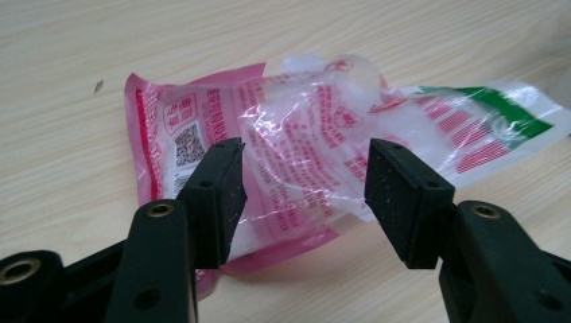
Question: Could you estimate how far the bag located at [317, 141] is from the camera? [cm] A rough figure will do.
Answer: Approx. 16 cm

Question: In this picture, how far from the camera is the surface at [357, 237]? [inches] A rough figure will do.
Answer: Approx. 7 in

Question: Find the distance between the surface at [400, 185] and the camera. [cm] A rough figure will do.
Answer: Approx. 8 cm

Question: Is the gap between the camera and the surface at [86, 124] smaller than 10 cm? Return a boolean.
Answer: False

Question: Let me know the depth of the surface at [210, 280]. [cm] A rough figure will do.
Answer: Approx. 15 cm

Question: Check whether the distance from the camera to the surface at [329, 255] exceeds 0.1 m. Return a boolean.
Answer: True

